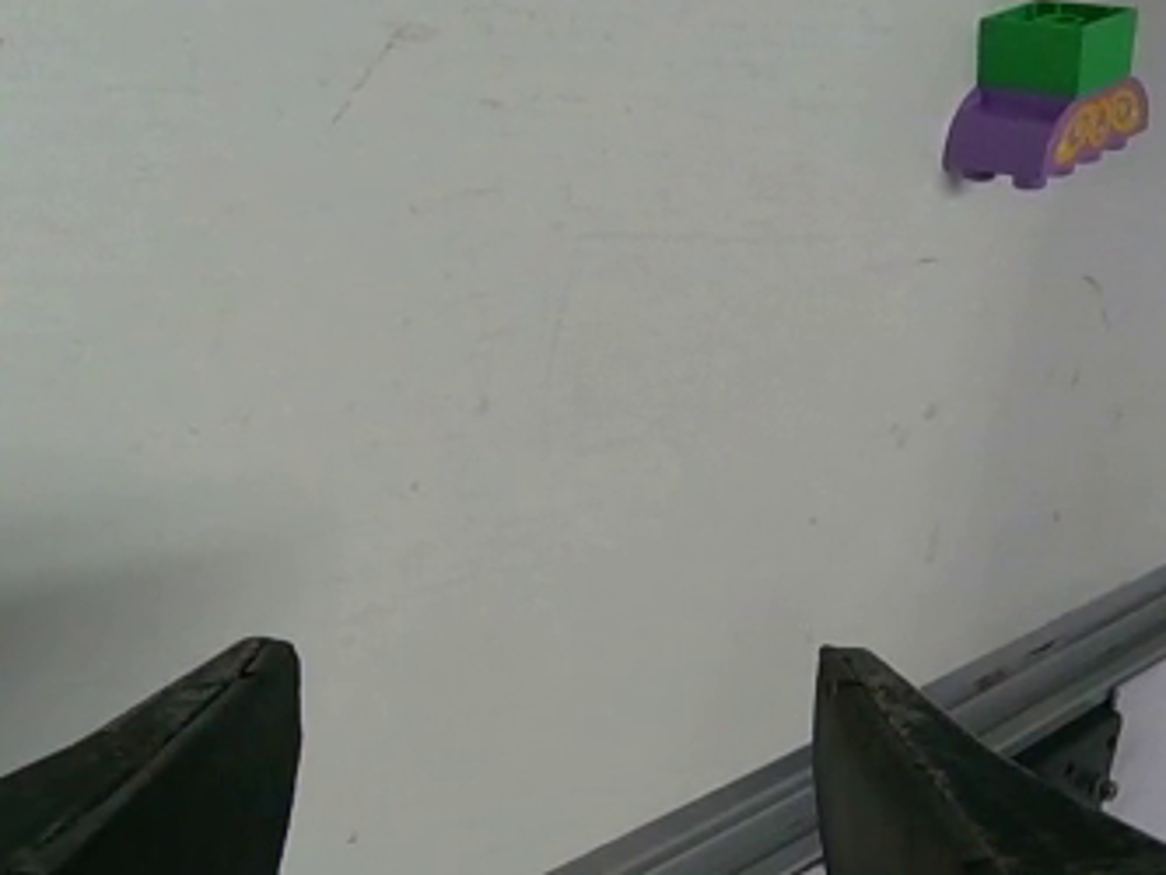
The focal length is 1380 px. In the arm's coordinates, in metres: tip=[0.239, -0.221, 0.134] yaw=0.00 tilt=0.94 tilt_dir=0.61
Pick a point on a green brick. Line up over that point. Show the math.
Green brick: pixel (1059, 50)
Where the gripper would land: (26, 430)
Gap right in the picture ≈ 0.284 m
Gap up in the picture ≈ 0.045 m
Picture right, in the arm's axes = (cos(yaw), sin(yaw)) = (cos(0.00), sin(0.00)) = (1.000, 0.000)
Picture up, in the arm's axes = (-sin(yaw), cos(yaw)) = (0.000, 1.000)
Move = gap right × picture right + gap up × picture up = 0.284 × (1.000, 0.000) + 0.045 × (0.000, 1.000) = (0.284, 0.045) m
Goal = tip + move = (0.239, -0.221) + (0.284, 0.045) = (0.523, -0.176) m
Length of the move = √(0.284² + 0.045²) = 0.288 m
Lined up before the move (within 0.02 m)? 0.288 ≥ 0.02, so no
